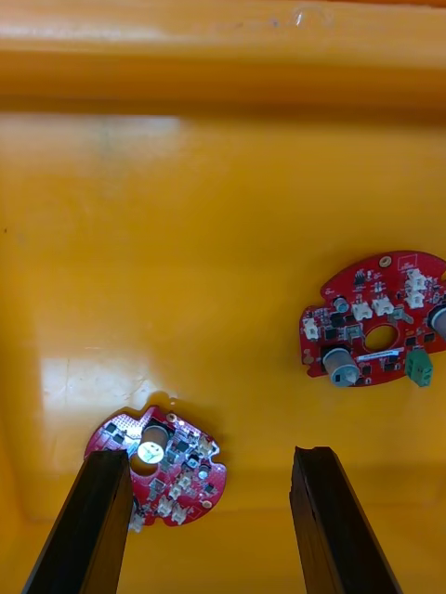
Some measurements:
Operator: The point at <345, 325>: more than 9cm from the lens or not?
(A) No
(B) Yes
Robot: B
Operator: how far away is the point at <91, 141> from the camera in this shot
(A) 16.4cm
(B) 8.8cm
Robot: A
Operator: please estimate depth for the point at <149, 113>
(A) 16.0cm
(B) 74.1cm
(C) 34.4cm
Robot: A
Operator: Give me the depth of the point at <55, 235>.
(A) 17.9cm
(B) 9.2cm
Robot: A
Operator: How far is the point at <91, 141> located from the point at <339, 169>?
(A) 1.6cm
(B) 11.6cm
(C) 3.1cm
(D) 6.1cm
Robot: B
Operator: Which is more close to camera, the point at <339, 169> or the point at <46, 77>?
(A) the point at <339, 169>
(B) the point at <46, 77>
Robot: B
Operator: Range to the point at <95, 335>?
(A) 20.1cm
(B) 39.8cm
Robot: A
